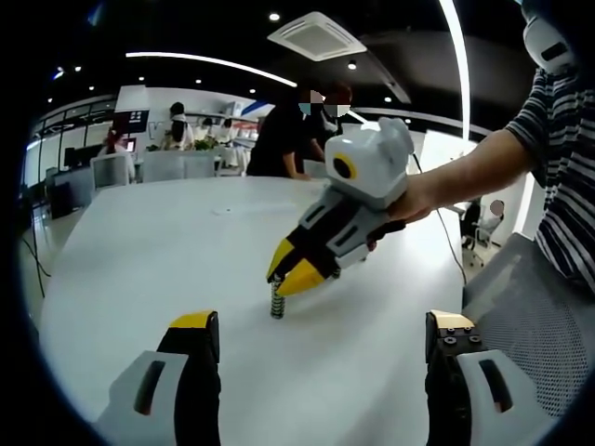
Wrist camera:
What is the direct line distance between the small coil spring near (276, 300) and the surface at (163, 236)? 11.4in
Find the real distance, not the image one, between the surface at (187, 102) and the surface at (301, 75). 111.9in
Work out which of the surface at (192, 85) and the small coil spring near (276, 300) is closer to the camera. the small coil spring near (276, 300)
